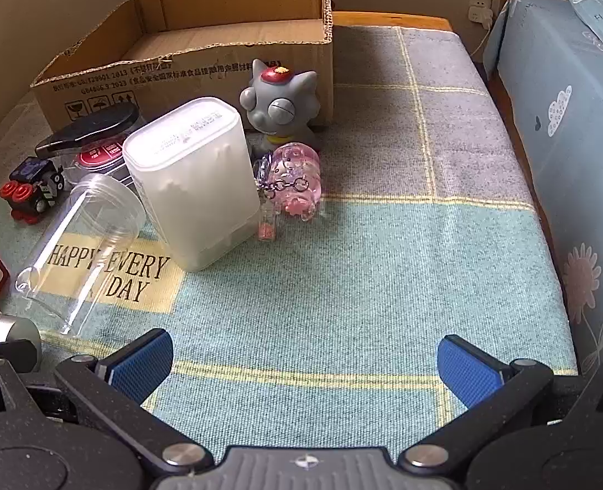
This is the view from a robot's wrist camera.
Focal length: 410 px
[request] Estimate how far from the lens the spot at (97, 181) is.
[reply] About 23.0 centimeters
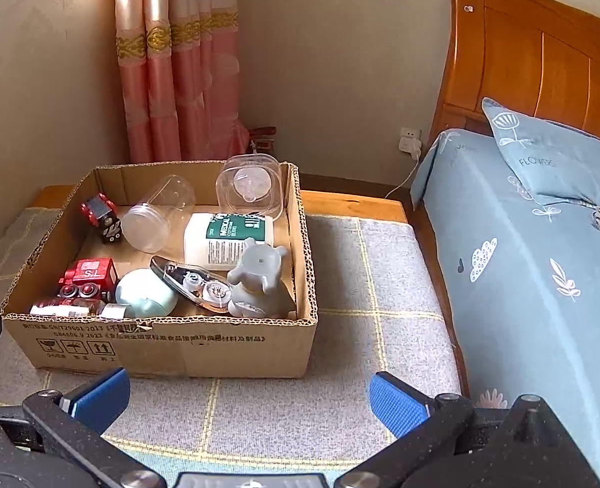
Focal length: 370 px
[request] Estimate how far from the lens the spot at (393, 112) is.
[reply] About 138.4 centimeters
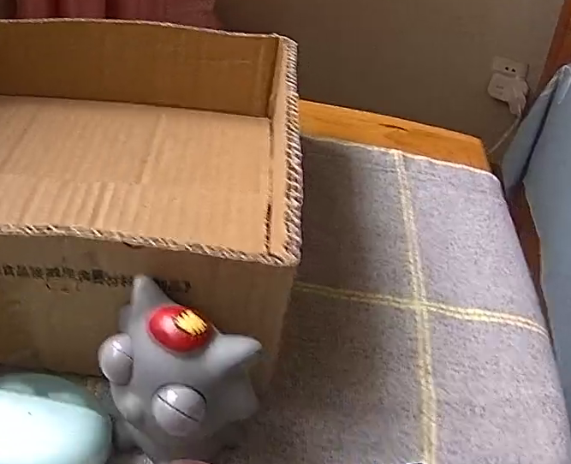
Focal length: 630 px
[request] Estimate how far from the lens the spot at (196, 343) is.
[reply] About 20.0 centimeters
